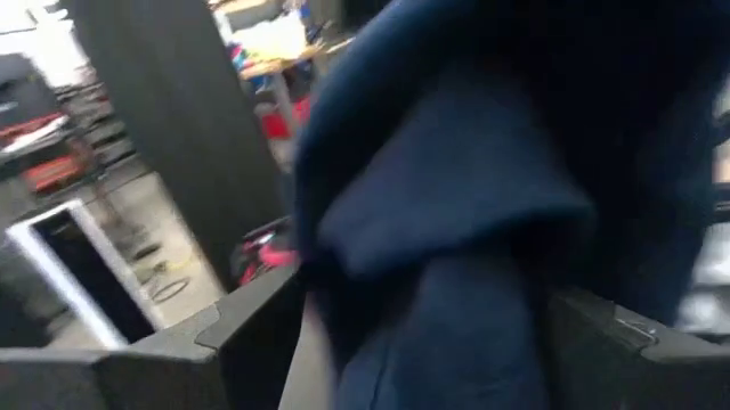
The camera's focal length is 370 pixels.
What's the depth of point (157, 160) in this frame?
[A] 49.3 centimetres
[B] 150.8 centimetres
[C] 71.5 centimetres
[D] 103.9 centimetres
B
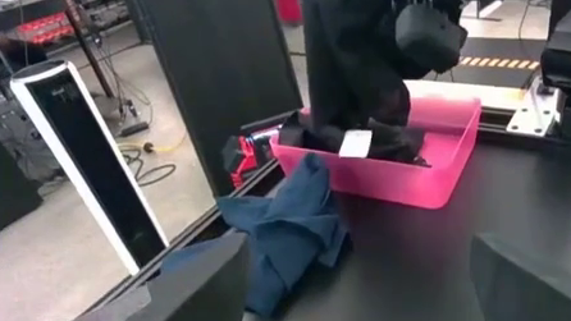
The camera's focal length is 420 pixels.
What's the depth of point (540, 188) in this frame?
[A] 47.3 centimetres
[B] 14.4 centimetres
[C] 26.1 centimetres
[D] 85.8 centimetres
A
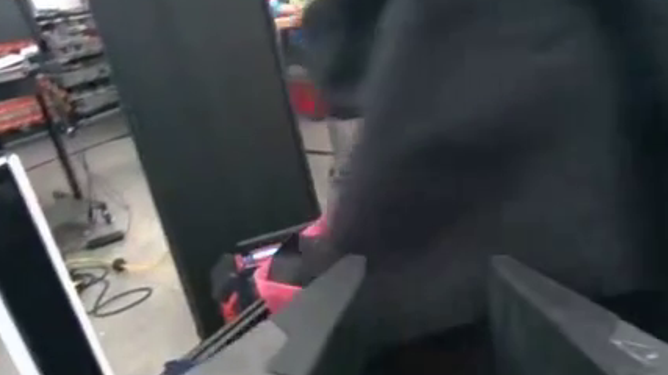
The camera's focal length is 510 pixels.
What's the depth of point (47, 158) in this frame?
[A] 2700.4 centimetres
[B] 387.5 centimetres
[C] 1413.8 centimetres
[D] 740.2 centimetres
B
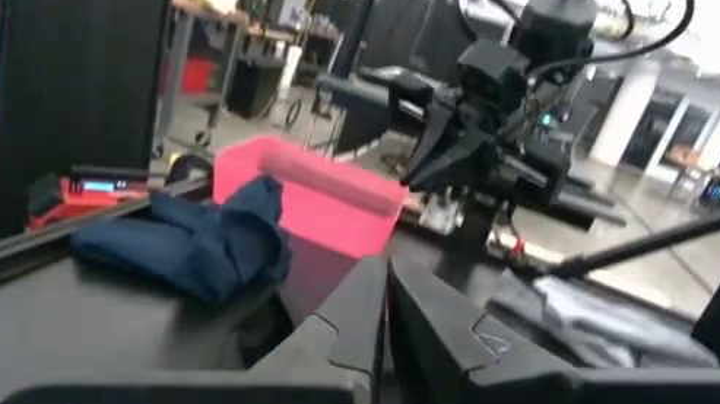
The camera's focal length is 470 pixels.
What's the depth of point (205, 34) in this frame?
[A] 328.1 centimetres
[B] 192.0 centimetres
A
